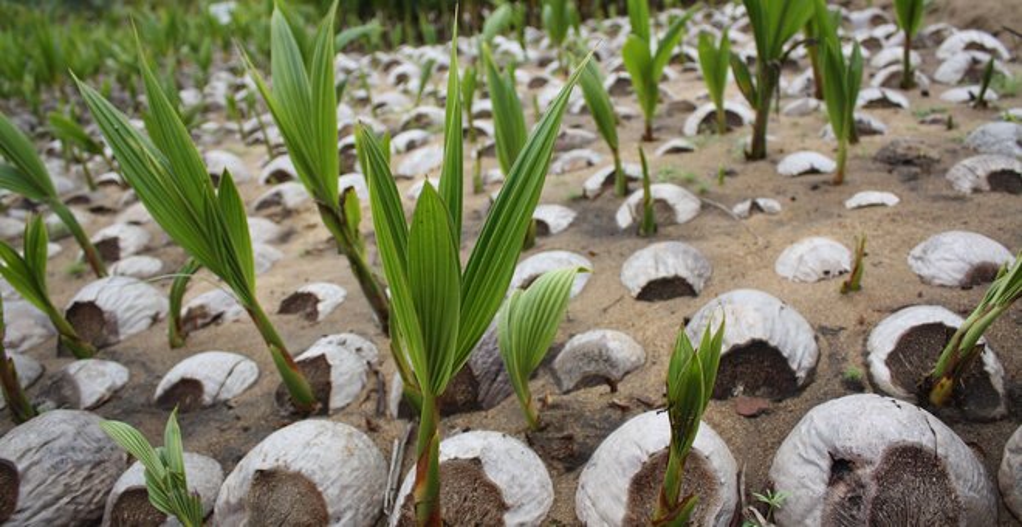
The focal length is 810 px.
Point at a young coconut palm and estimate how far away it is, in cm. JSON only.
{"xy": [192, 206], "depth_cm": 112.7}
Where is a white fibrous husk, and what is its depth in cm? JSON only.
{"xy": [908, 323], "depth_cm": 117.5}
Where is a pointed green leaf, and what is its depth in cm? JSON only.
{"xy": [435, 284], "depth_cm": 82.3}
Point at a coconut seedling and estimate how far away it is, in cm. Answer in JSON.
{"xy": [440, 272], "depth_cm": 81.6}
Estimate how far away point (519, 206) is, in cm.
87.2
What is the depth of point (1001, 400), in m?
1.080
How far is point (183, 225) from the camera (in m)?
1.141
